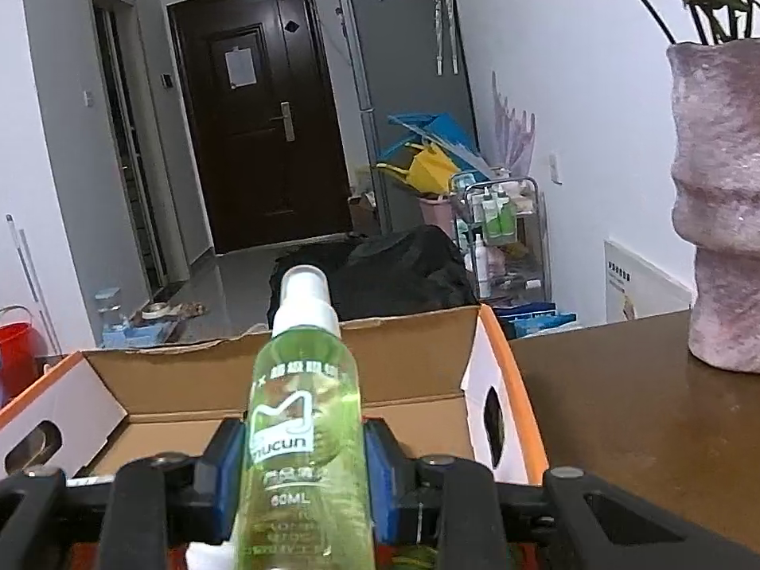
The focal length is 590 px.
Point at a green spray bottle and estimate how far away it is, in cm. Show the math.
Pixel: (307, 458)
Edges: (247, 431), (364, 431)
Span in the image = 364 - 247 = 117 px
True span ≈ 2.7 cm
Depth = focal length × true span / span in the image = 590 × 2.7 / 117 = 13.6 cm
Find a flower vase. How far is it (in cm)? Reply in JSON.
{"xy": [751, 204], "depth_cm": 31.7}
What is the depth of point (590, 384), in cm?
41.3
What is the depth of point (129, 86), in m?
3.875
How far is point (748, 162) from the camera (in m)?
0.309
